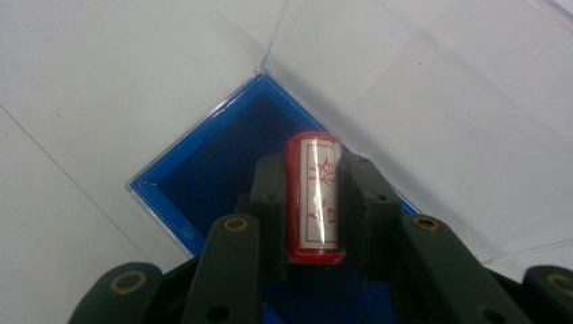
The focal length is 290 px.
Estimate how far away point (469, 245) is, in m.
0.150
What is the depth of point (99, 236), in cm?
13.7
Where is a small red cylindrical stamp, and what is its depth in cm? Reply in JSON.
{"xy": [312, 149], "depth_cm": 9.3}
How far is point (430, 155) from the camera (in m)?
0.161
